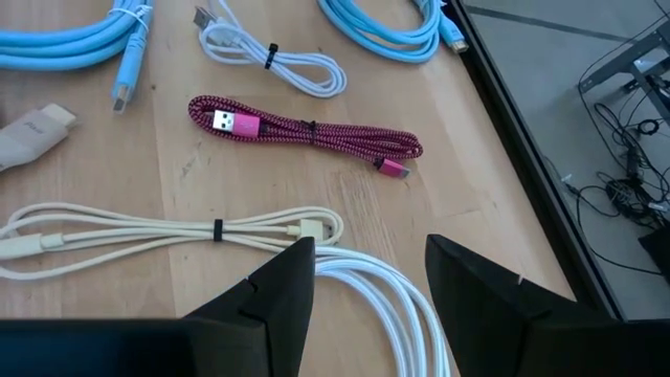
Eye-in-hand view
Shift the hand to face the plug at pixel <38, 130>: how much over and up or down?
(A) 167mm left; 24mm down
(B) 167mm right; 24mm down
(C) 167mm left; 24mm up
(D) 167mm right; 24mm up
(C) 167mm left; 24mm up

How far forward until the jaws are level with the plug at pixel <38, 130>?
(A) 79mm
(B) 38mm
(A) 79mm

